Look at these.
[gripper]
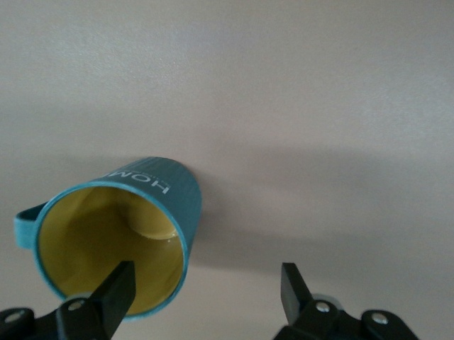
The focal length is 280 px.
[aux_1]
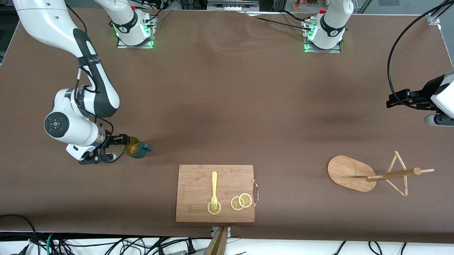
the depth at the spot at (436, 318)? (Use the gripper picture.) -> 25.3 centimetres.
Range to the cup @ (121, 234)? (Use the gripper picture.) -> It's about 22.2 centimetres away.
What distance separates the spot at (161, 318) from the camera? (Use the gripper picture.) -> Roughly 25.9 centimetres.
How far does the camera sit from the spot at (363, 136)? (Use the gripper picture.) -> Somewhere near 21.8 centimetres.
